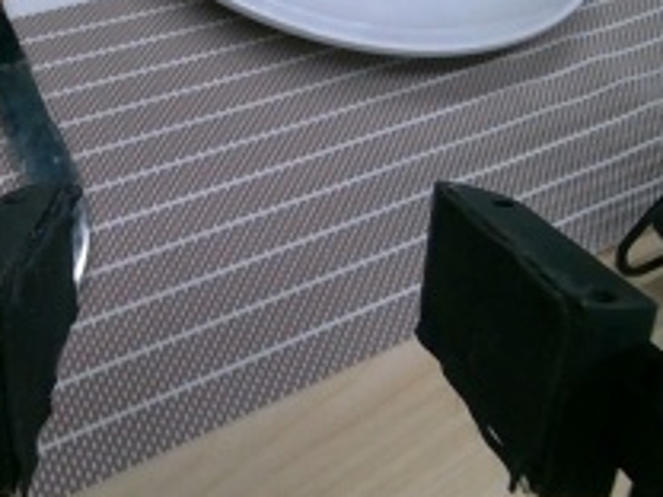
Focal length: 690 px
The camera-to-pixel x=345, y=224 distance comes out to 0.209m.
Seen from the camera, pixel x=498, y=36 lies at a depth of 0.245m.
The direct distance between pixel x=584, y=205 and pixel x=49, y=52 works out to 0.180m.
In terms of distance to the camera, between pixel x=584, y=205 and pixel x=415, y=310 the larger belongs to pixel x=584, y=205.
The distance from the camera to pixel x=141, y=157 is 0.200m.
